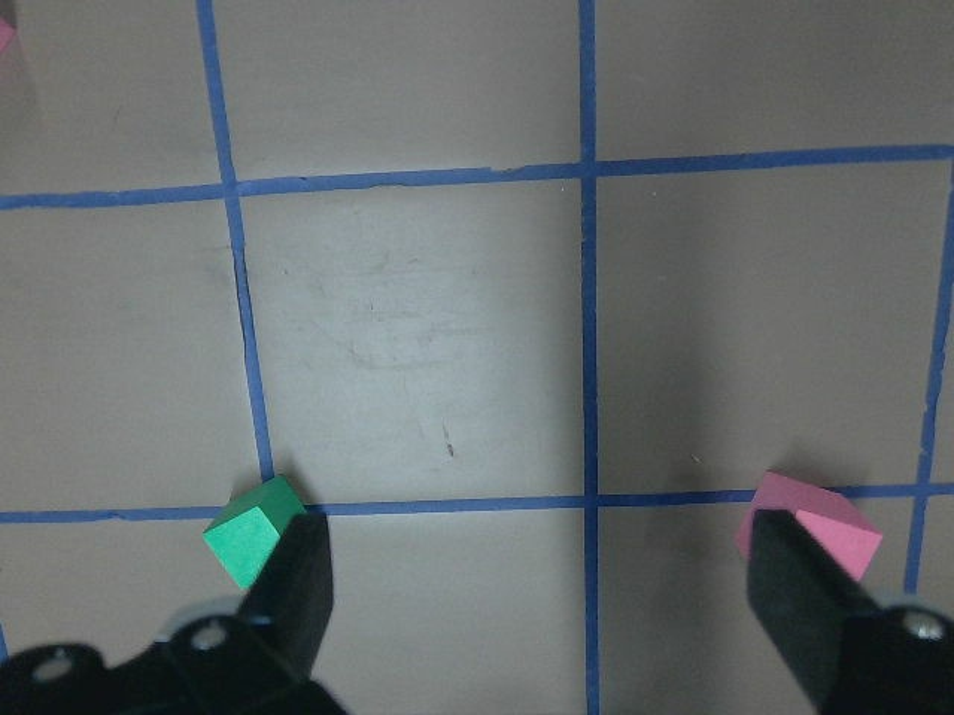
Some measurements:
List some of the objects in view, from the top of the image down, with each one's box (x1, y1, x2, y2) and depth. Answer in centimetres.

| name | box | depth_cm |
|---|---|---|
| pink cube | [735, 472, 882, 581] | 45.0 |
| green cube | [203, 477, 306, 588] | 47.6 |

